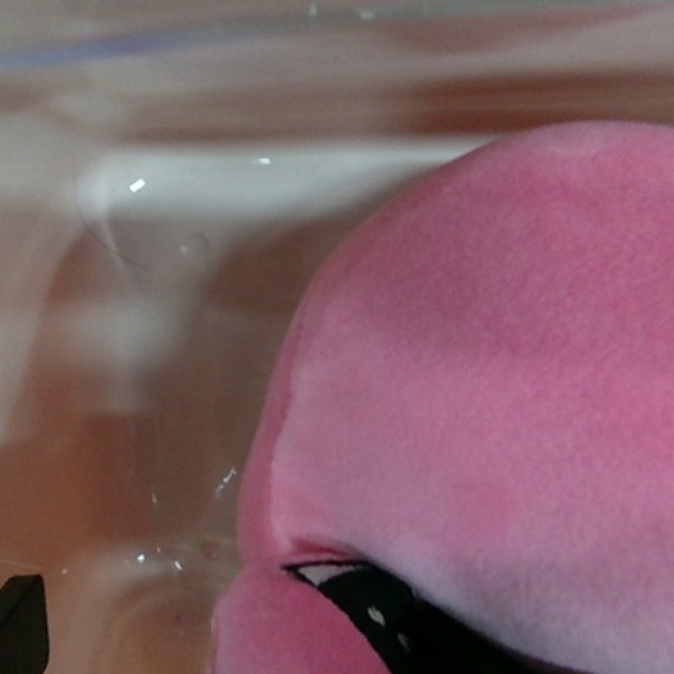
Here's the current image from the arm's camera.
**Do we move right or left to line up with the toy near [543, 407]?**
Right.

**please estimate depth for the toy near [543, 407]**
11.6 cm.

